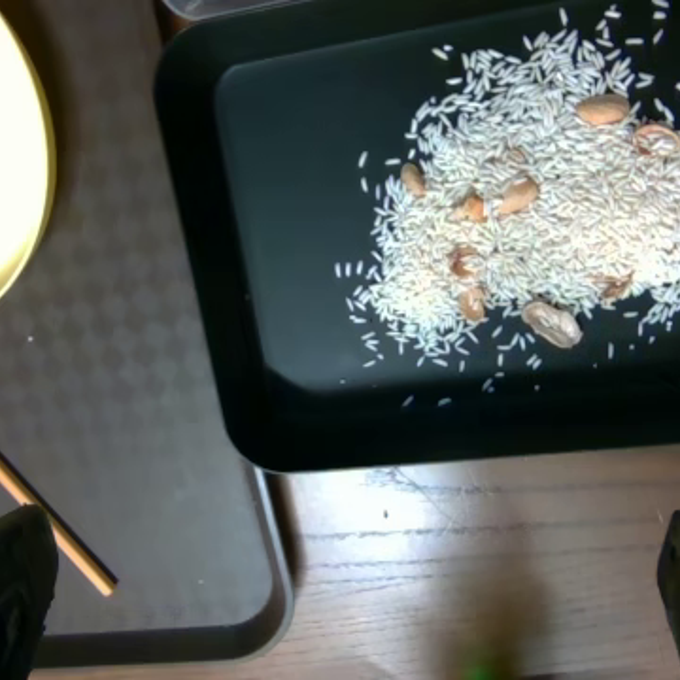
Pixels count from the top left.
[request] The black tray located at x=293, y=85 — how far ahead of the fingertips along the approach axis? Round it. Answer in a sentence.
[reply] Along the tool axis, the black tray located at x=293, y=85 sits beyond the tool tip by 21cm.
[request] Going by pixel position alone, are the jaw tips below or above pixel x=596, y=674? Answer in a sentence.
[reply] The jaw tips appear above pixel x=596, y=674 in the photo.
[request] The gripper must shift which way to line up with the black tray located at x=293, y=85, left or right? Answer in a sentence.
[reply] Relative to the end effector, the black tray located at x=293, y=85 falls on the left.
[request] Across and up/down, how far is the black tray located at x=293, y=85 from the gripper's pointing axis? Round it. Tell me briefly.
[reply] It's 3cm left and 6cm up.
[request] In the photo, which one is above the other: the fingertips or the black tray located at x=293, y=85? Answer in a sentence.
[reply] The black tray located at x=293, y=85 appears above the fingertips in the photo.
